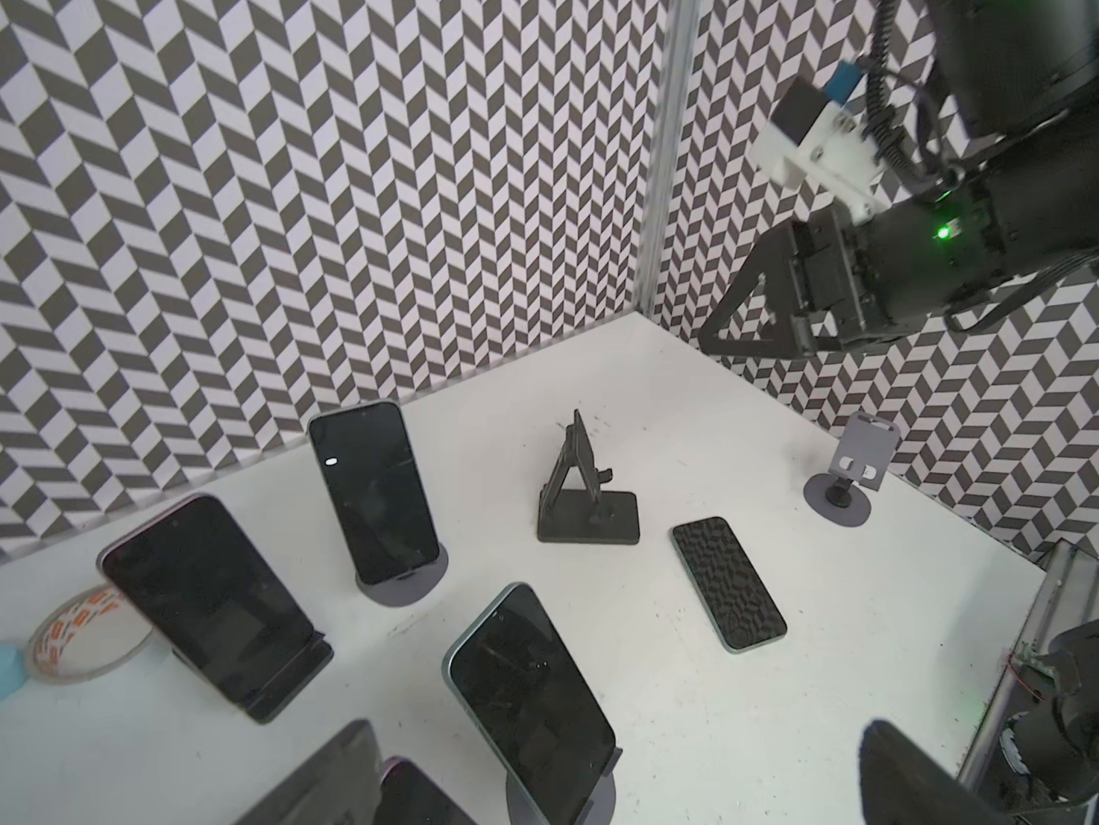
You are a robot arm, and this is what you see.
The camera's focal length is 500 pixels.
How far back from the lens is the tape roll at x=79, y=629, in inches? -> 16.9 inches
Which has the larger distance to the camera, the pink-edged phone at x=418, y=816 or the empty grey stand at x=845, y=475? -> the empty grey stand
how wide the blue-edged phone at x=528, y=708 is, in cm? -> 7.9 centimetres
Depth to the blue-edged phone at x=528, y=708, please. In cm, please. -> 31.4 centimetres
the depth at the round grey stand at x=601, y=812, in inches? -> 15.0 inches
